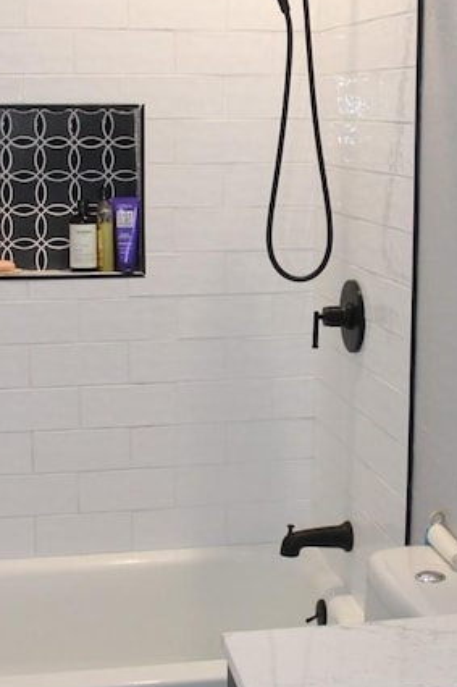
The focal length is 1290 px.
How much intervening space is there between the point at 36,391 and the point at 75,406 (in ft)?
0.36

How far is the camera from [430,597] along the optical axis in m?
2.22

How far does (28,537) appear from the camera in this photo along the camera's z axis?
3488 millimetres

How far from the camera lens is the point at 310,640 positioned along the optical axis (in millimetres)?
1735

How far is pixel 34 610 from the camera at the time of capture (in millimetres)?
3438

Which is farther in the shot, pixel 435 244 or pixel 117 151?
pixel 117 151

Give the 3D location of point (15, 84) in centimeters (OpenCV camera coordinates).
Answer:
(-55, -66, 331)

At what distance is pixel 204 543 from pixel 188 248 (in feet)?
2.70

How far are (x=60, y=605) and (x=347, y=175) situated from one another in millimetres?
1357

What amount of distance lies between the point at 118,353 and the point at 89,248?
0.29 m

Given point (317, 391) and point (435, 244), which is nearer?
point (435, 244)

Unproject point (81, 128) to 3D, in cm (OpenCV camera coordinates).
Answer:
(-39, -57, 343)

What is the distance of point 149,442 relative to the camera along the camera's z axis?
3511 millimetres

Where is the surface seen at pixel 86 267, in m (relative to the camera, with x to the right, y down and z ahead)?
(-0.38, -0.20, 3.42)

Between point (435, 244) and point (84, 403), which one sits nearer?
point (435, 244)

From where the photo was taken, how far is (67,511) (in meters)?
3.50

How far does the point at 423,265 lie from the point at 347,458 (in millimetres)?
770

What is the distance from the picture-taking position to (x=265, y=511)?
3613 mm

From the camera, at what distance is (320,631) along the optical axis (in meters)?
1.78

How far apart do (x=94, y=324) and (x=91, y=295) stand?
0.08 meters

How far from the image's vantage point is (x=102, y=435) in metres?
3.48
